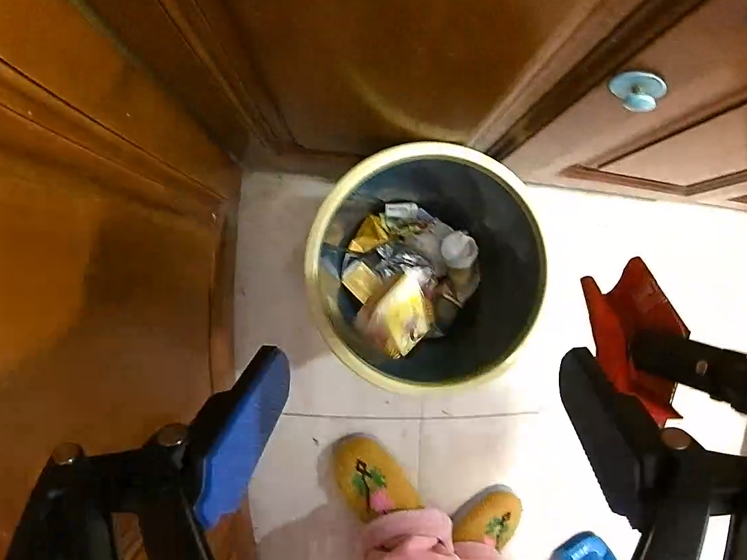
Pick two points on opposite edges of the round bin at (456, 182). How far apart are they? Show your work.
True size ≈ 23.4 cm
Edges: (306, 281), (544, 251)
Size in pixels = √((544 − 306)² + (281 − 251)²) = 240 px
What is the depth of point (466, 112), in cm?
32.2
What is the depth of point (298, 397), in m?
0.575
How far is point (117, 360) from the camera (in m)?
0.230
